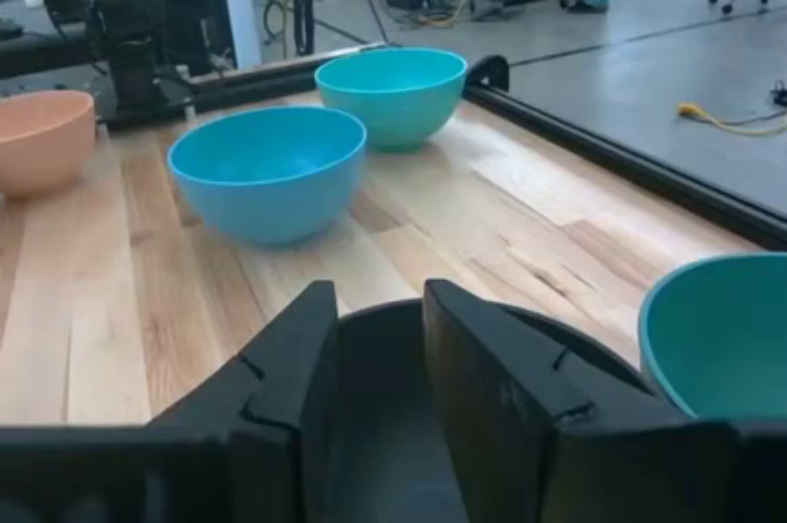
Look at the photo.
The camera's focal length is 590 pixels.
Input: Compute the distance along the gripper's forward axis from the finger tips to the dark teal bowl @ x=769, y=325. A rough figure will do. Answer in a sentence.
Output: The remaining forward travel before the fingers are even with the dark teal bowl @ x=769, y=325 is 6 inches.
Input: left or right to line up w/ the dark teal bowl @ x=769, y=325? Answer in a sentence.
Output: To grasp the dark teal bowl @ x=769, y=325, the jaws have to slide right.
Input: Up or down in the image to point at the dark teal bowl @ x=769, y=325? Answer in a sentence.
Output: For the jaws to point directly at the dark teal bowl @ x=769, y=325, the camera frame direction is down.
